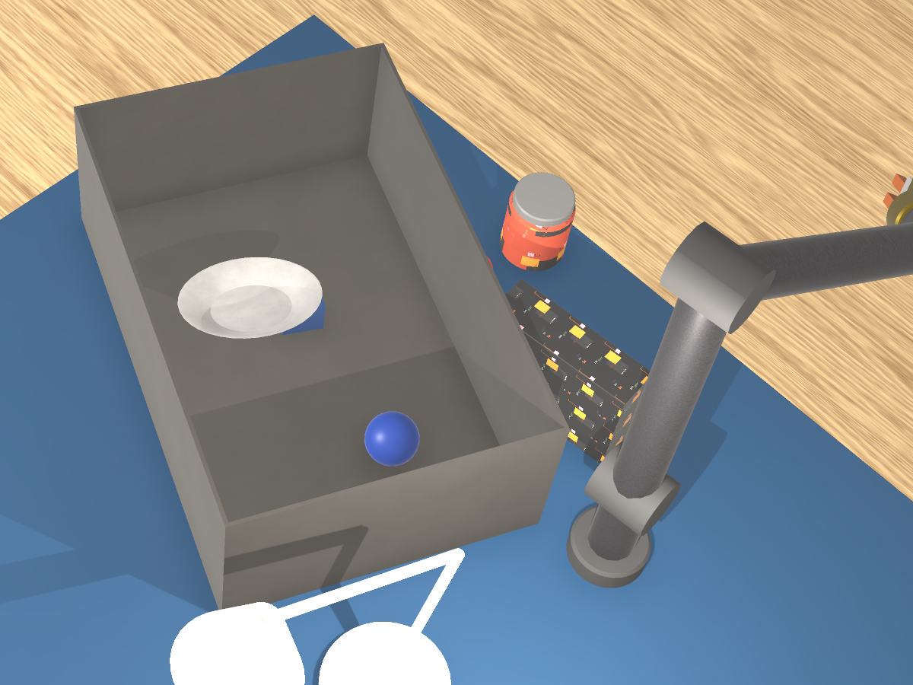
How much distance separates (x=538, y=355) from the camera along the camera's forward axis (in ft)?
7.302

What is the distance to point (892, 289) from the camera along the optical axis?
332.0 cm

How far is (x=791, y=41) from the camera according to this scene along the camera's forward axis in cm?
363.6

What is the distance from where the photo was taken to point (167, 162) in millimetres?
2367

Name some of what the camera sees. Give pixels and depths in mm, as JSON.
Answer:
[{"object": "ball", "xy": [392, 438], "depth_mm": 2200}, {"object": "plate", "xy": [249, 297], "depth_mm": 2300}]

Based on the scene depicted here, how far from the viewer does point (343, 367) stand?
91.37 inches

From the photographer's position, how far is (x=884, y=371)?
3216 mm

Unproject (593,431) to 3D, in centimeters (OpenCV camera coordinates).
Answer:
(16.8, 10.9, 225.4)

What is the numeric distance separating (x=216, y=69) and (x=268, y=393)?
1.278 m

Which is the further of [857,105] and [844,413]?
[857,105]

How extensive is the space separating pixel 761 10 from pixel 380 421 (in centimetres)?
178.9

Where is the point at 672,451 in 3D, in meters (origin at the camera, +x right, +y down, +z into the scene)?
(0.232, 0.117, 1.979)

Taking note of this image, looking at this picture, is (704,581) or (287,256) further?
(287,256)

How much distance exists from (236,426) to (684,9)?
1745 mm

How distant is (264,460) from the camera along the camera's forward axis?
223.2cm

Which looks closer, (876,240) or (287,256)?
(876,240)

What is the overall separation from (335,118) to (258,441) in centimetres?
46.0

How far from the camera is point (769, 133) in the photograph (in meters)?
3.493
